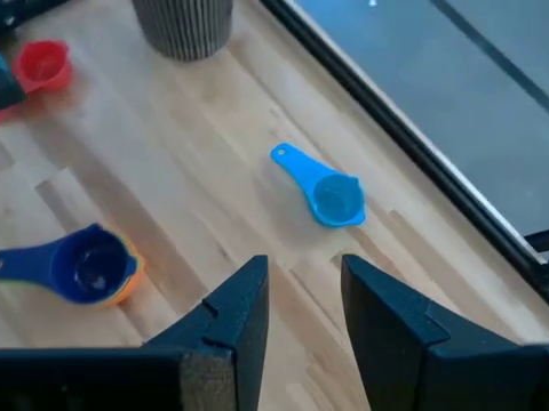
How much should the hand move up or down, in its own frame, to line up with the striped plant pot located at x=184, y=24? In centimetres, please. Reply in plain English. In the gripper's frame, the vertical correction needed to align with the striped plant pot located at x=184, y=24 is 10.7 cm up.
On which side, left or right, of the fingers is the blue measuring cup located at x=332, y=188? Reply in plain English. Relative to the end effector, the blue measuring cup located at x=332, y=188 falls on the right.
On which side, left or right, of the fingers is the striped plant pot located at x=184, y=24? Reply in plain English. Relative to the end effector, the striped plant pot located at x=184, y=24 falls on the left.
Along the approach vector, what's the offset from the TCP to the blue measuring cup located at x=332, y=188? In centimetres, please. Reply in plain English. Moving straight along its axis, the tool tip reaches the level of the blue measuring cup located at x=332, y=188 after 34.3 cm.
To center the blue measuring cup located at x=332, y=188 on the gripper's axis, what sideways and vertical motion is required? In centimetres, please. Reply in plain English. The in-plane displacement from the gripper axis to the blue measuring cup located at x=332, y=188 amounts to 5.9 cm right and 8.5 cm down.
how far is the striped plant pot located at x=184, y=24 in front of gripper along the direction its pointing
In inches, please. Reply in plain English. Counting only the direction the gripper points, the striped plant pot located at x=184, y=24 is ahead of the jaw tips by 16.0 in.
